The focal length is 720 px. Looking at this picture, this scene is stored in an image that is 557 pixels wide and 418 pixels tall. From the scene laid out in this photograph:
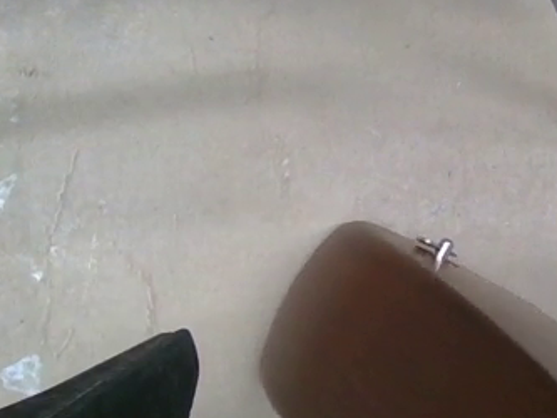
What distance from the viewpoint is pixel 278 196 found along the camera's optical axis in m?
0.327

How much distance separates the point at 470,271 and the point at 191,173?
132mm

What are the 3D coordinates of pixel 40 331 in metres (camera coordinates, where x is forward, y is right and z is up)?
(0.324, -0.094, -0.051)

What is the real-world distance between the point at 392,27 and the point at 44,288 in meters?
0.187

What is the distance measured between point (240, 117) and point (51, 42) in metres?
0.081

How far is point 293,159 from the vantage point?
32.8cm

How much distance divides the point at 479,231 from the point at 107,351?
17.0 cm

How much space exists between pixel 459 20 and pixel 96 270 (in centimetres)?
19.5

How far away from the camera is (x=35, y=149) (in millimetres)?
327

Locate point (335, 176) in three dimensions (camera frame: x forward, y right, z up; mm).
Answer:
(328, 27, 15)

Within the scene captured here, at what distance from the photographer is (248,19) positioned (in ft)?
1.083

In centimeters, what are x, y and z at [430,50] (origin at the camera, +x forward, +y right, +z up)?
(33.1, 7.1, 7.3)

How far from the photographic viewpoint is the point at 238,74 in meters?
0.329

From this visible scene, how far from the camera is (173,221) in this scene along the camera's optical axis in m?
0.326

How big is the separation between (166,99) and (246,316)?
3.91 inches

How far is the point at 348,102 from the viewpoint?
1.081 ft

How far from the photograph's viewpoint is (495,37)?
1.088 feet

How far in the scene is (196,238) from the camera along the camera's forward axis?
326mm
